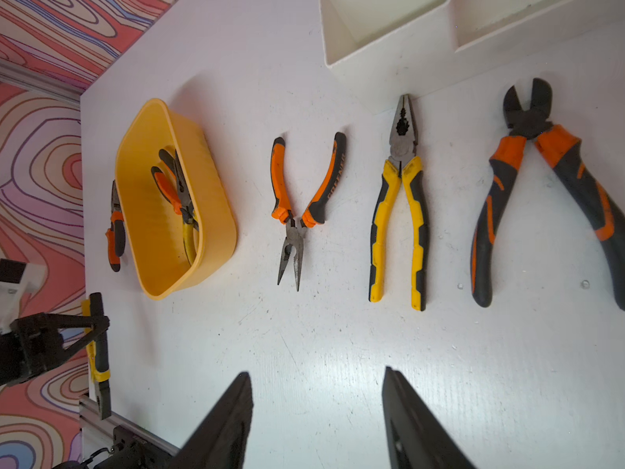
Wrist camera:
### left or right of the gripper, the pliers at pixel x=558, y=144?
Right

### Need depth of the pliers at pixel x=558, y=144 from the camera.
18.4 cm

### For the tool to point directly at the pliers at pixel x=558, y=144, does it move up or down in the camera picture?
Up

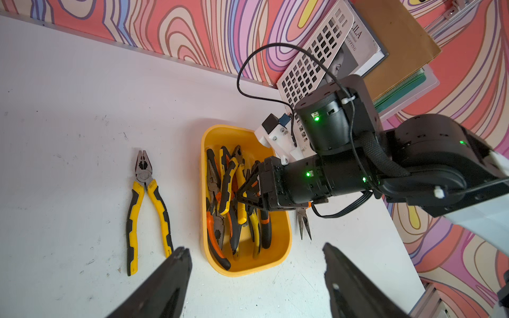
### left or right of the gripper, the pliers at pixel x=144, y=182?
Left

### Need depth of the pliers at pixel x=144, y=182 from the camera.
28.7 cm

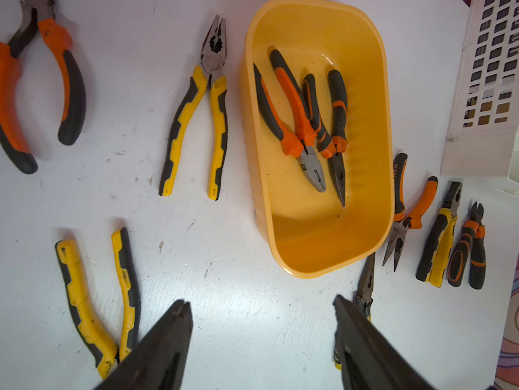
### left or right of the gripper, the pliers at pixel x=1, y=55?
Left

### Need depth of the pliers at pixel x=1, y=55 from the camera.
16.5 cm

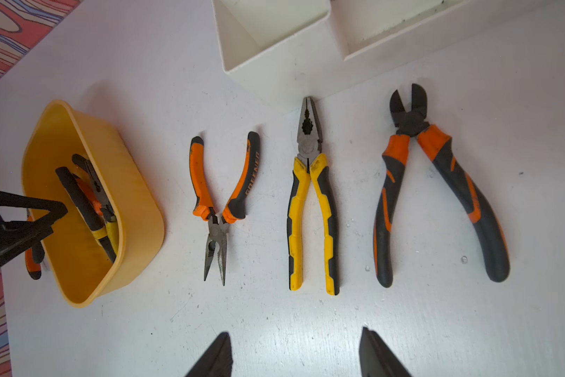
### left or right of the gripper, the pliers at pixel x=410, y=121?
Right

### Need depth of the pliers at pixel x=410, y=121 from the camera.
20.0 cm

